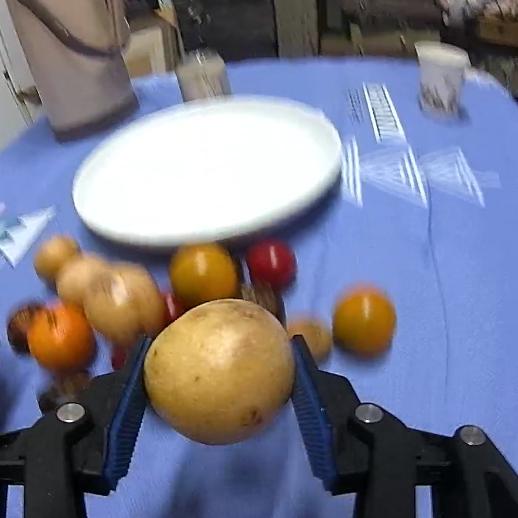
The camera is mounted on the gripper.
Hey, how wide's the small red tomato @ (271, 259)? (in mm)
32mm

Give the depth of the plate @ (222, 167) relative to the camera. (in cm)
35cm

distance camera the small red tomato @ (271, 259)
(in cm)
23cm

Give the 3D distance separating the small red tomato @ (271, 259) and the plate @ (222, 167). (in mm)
158mm

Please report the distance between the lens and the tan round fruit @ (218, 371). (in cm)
9cm

